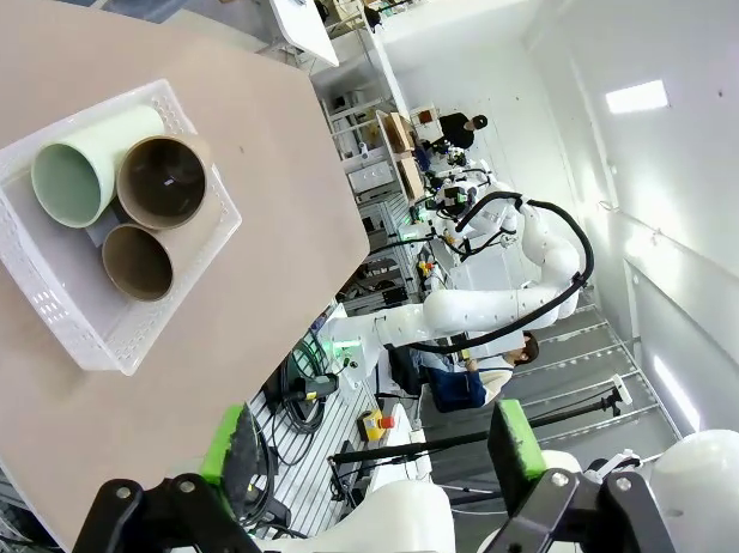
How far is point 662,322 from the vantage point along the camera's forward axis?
3411mm

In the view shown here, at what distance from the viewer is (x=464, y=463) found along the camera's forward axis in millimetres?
3380

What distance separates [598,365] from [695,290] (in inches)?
65.21

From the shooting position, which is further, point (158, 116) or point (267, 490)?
point (267, 490)

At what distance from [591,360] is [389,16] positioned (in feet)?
14.26

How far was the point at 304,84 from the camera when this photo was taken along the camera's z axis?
115.3 centimetres

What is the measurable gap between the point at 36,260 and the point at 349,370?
3.335 feet

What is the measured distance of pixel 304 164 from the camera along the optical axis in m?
1.00

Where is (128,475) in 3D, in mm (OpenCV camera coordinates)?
(-235, 195, 348)

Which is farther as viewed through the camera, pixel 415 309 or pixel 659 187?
pixel 659 187

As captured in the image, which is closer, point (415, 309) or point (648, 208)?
point (415, 309)

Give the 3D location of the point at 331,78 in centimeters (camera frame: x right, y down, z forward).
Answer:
(-38.8, -203.2, 412.1)

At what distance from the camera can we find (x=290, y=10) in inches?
48.28

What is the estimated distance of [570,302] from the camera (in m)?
1.13

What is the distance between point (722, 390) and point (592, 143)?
9.330 feet

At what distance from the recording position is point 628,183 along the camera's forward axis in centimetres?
358.0

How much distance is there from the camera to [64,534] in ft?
0.83

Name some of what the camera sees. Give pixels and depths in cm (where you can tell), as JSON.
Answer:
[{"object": "pale mint green cup", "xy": [82, 172]}, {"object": "tan-brown cup", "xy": [165, 182], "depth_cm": 41.0}]
